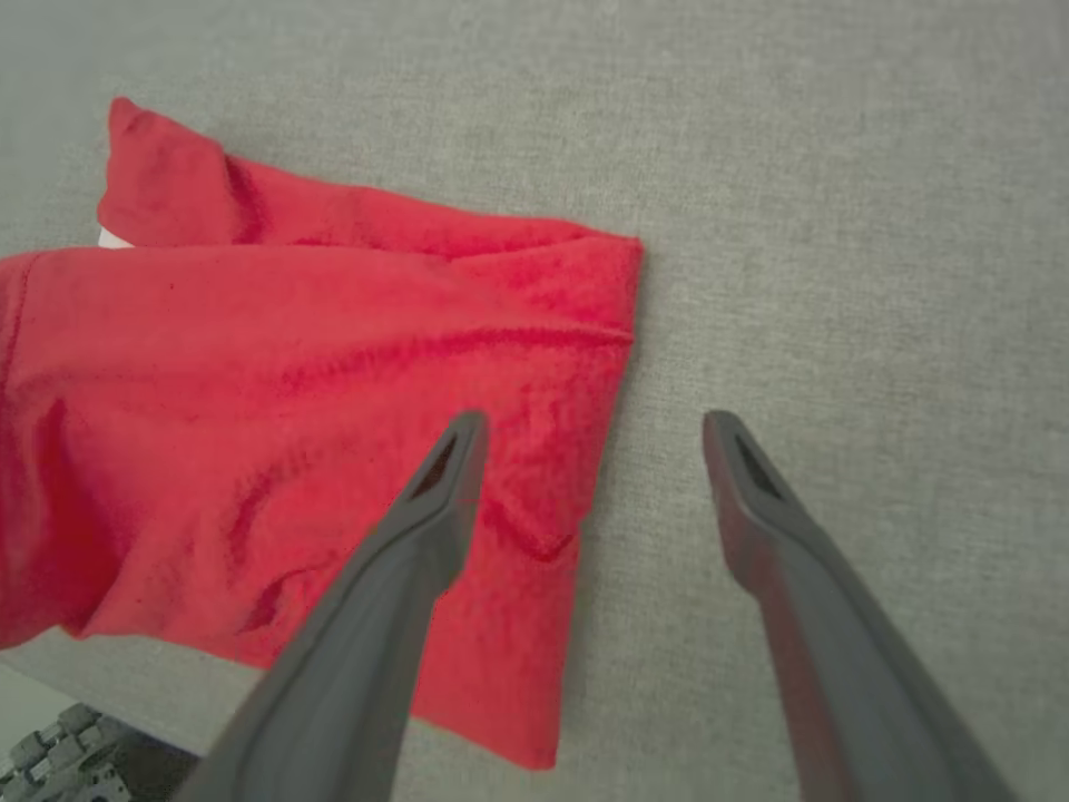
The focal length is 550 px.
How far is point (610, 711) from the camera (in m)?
0.16
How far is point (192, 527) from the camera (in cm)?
16.6
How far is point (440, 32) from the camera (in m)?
0.22
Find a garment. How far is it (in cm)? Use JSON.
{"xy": [268, 390], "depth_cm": 16.9}
